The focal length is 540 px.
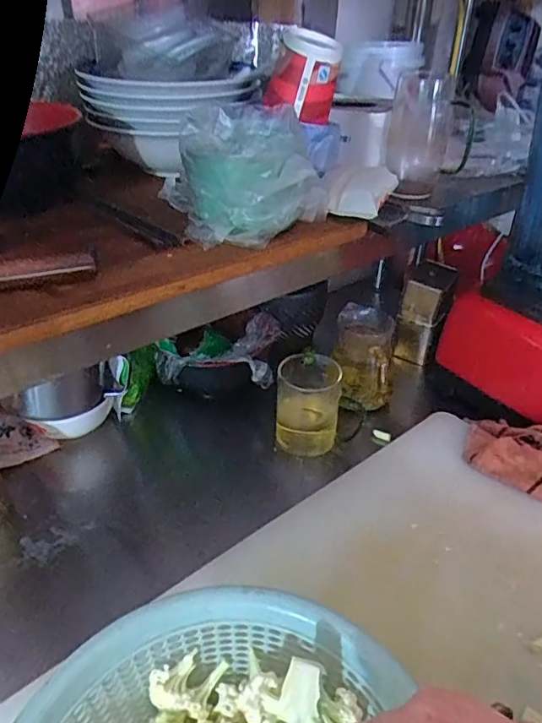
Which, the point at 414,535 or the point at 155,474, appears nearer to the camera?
the point at 414,535

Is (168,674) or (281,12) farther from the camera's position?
(281,12)

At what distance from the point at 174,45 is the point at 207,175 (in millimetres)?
237

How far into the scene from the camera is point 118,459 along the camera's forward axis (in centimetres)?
76.0

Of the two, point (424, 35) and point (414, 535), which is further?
point (424, 35)

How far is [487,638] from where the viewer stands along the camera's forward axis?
491mm

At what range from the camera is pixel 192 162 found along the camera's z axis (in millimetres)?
468

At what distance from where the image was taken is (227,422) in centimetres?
80.5

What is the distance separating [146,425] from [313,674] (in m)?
0.49

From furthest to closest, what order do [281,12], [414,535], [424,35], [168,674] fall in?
[424,35]
[281,12]
[414,535]
[168,674]

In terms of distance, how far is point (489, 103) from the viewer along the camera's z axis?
934 millimetres

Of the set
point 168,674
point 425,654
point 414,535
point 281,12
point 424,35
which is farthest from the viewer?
point 424,35

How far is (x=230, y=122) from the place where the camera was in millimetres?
518

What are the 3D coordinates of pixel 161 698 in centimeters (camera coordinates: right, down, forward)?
(-7.9, 24.3, 39.1)

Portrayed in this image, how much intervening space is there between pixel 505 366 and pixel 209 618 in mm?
486

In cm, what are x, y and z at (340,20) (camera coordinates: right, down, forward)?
(10.9, -53.5, 85.1)

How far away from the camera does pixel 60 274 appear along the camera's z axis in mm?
412

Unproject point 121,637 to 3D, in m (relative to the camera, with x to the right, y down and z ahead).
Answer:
(-0.108, 0.198, 0.389)

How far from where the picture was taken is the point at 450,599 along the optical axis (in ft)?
1.72

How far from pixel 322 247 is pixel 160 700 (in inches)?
15.70

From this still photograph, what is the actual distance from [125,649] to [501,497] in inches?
17.29

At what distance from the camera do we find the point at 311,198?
0.49 meters

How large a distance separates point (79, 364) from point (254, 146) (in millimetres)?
354
